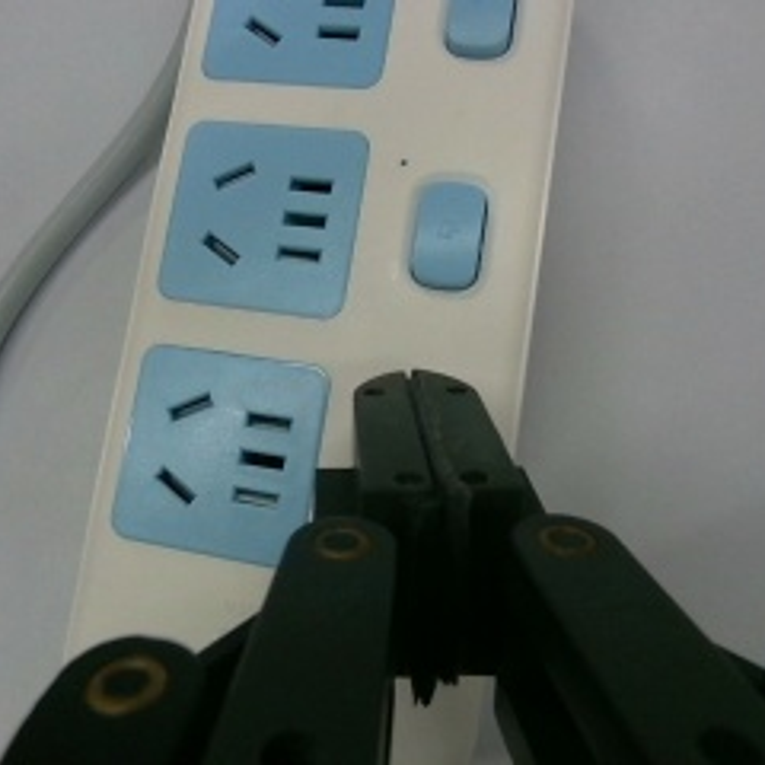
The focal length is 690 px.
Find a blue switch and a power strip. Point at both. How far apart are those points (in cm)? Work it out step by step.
Blue switch: at (451, 218), depth ≈ 11.5 cm
Power strip: at (342, 247), depth ≈ 11.9 cm
Difference in the image plane ≈ 1.9 cm
Depth difference = 11.9 − 11.5 = 0.4 cm
Total distance = √(difference in the image plane² + depth difference²) = √(1.9² + 0.4²) = 1.9 cm
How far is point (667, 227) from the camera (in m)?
0.14
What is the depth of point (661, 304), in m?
0.14
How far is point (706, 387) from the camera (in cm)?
13.4
